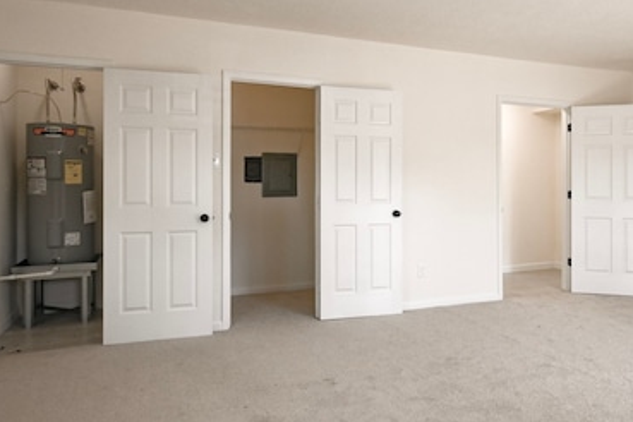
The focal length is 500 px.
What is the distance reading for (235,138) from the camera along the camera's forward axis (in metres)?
5.46

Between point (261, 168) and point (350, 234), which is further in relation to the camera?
point (261, 168)

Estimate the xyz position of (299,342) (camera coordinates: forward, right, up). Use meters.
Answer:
(3.81, -0.11, -0.97)

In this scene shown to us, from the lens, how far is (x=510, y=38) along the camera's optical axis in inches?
165

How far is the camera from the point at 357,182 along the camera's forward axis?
4.39m

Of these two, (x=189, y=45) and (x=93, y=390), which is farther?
(x=189, y=45)

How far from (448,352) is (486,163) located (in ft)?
7.08

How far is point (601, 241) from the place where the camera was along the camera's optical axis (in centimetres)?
501

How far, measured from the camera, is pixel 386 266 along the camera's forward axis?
450cm

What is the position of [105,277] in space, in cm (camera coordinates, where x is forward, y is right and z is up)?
(383, -150, -47)

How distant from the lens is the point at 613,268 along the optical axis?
4950 millimetres

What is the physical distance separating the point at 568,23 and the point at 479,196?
1.79 metres

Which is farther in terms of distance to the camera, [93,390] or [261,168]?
[261,168]

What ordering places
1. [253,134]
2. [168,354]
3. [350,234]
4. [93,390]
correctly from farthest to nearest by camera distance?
1. [253,134]
2. [350,234]
3. [168,354]
4. [93,390]

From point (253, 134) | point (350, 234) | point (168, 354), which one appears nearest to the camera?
point (168, 354)

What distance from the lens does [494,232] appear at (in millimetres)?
4870

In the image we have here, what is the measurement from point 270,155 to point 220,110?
1.51 meters

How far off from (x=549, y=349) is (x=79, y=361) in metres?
3.23

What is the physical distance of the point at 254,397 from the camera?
2874 millimetres

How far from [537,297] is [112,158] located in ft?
13.6

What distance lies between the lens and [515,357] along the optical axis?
3290 mm

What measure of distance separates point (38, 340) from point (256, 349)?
1699 mm

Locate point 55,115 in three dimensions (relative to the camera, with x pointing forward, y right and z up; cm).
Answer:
(493, -241, 91)
